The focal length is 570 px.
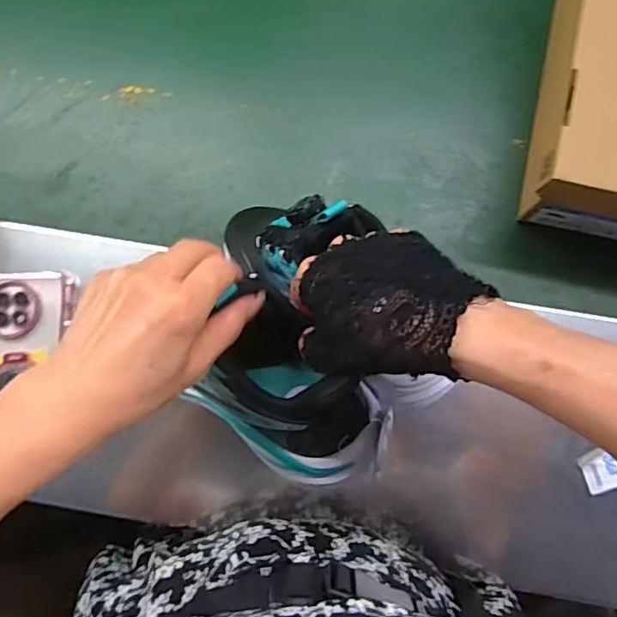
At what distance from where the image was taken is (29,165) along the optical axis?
567 millimetres

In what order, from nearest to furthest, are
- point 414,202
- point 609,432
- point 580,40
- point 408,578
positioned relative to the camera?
point 609,432 < point 408,578 < point 580,40 < point 414,202

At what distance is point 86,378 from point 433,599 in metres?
0.261

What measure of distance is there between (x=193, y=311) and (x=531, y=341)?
163 mm

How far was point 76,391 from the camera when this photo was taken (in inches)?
10.83

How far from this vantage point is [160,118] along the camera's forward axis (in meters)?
0.569

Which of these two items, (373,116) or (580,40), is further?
(373,116)

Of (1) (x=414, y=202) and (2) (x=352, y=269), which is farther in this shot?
(1) (x=414, y=202)

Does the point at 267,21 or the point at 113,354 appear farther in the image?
the point at 267,21

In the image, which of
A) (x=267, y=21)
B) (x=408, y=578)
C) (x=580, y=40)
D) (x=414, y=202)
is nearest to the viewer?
(x=408, y=578)

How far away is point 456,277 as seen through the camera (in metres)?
0.280

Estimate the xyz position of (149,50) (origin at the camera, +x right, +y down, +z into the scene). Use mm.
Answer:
(-169, -278, 598)

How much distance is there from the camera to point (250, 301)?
13.30 inches

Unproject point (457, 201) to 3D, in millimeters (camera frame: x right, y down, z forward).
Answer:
(144, -105, 543)

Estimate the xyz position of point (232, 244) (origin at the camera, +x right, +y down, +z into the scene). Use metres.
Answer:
(-0.066, -0.058, 0.498)

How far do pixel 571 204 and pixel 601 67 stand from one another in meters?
0.108

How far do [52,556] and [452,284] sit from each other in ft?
2.919

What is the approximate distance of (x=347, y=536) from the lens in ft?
1.339

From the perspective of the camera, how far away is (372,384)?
1.284ft

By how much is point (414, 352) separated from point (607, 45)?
338 millimetres

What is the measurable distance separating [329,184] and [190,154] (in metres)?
0.143

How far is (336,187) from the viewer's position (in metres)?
0.558

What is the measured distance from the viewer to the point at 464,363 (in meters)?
0.259
